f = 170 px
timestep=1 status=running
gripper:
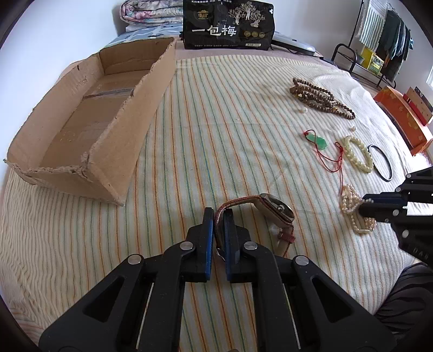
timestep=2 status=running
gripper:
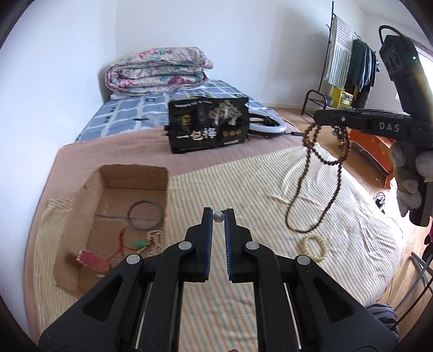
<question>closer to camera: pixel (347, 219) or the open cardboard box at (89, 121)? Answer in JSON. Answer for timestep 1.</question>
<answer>{"result": "pixel (347, 219)"}</answer>
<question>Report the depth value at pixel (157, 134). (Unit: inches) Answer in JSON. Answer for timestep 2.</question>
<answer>{"result_in": 20.4}</answer>
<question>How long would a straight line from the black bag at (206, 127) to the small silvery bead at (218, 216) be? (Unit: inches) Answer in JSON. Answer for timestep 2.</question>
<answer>{"result_in": 14.1}</answer>
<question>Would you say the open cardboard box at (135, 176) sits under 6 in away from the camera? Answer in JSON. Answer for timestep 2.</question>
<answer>{"result": false}</answer>
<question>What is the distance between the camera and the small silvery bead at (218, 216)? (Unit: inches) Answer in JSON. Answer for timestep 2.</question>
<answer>{"result_in": 4.9}</answer>
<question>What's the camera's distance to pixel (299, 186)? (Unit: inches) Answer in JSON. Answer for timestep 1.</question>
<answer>{"result_in": 5.5}</answer>
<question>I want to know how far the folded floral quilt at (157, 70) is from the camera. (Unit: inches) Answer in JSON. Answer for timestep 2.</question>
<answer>{"result_in": 35.5}</answer>
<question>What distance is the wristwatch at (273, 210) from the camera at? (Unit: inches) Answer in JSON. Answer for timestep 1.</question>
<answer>{"result_in": 4.5}</answer>
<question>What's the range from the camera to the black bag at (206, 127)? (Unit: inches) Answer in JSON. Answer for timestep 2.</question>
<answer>{"result_in": 17.6}</answer>
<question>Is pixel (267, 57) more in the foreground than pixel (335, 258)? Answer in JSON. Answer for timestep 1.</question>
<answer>{"result": false}</answer>
